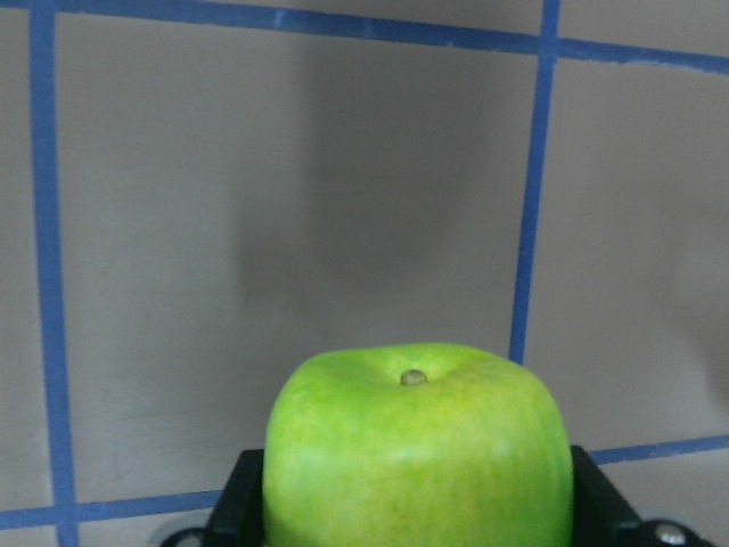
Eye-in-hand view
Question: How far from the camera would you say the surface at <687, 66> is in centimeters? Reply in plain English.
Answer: Seen from the camera, the surface at <687, 66> lies at a depth of 30.1 cm.

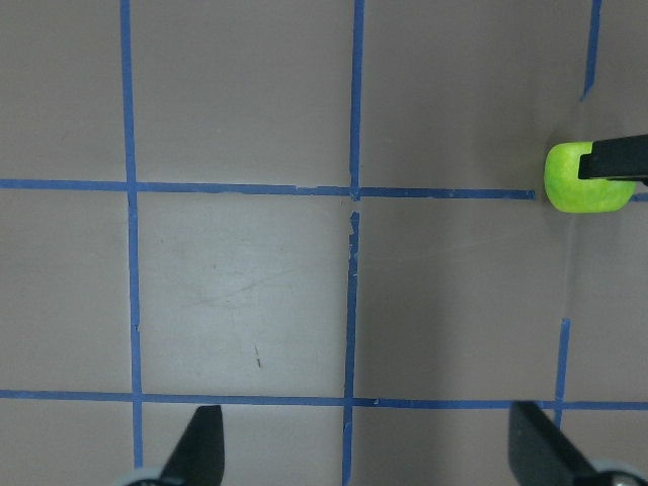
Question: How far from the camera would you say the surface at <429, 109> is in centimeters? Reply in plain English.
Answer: Seen from the camera, the surface at <429, 109> lies at a depth of 49.0 cm.

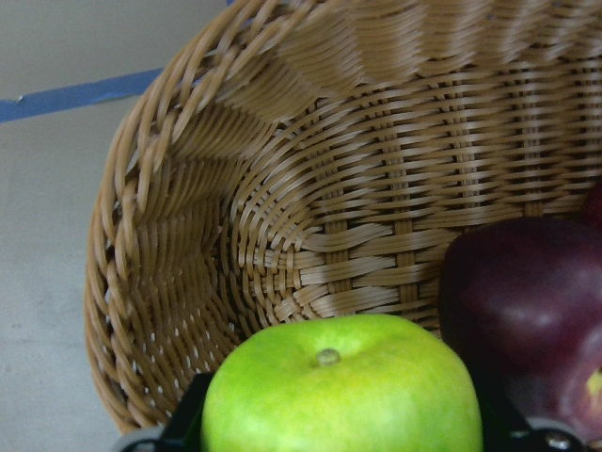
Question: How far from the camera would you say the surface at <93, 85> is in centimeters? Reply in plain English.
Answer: Seen from the camera, the surface at <93, 85> lies at a depth of 19.7 cm.

